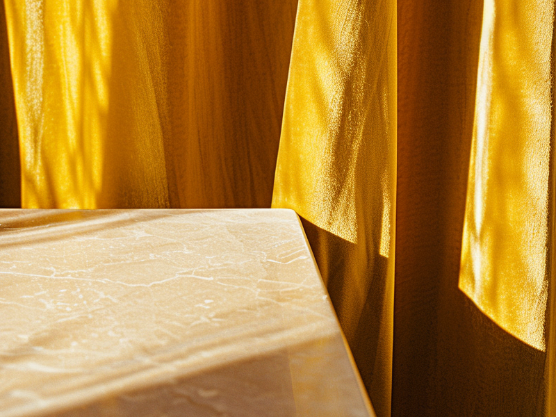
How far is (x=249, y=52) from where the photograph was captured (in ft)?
2.88

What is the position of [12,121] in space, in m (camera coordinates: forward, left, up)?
(0.88, 0.38, 0.12)

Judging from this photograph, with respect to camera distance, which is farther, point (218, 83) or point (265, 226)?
point (218, 83)

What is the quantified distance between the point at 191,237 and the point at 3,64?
0.47 meters

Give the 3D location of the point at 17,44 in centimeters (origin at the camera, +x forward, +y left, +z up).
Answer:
(84, 35, 22)

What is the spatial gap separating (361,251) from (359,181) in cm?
8

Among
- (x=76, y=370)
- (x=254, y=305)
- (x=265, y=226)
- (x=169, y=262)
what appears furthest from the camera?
(x=265, y=226)

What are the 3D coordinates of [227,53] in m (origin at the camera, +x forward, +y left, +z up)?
(0.88, 0.07, 0.21)

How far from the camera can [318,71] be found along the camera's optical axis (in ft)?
2.43

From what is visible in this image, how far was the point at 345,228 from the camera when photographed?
0.75 metres

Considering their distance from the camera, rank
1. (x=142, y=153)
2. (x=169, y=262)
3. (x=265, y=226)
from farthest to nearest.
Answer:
(x=142, y=153) > (x=265, y=226) > (x=169, y=262)

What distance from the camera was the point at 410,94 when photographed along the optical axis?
844 millimetres

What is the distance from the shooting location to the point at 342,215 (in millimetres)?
745

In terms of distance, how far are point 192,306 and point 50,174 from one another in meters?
0.50

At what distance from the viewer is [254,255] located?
54 cm

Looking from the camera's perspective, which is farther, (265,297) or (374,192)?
(374,192)

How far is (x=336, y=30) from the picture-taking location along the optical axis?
2.37 ft

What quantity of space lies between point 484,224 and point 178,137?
393 mm

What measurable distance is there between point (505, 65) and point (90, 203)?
21.0 inches

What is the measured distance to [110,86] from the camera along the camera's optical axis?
803mm

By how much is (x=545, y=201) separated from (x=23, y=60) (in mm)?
667

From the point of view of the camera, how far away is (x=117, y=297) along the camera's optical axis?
0.44m

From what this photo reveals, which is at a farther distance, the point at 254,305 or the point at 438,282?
the point at 438,282
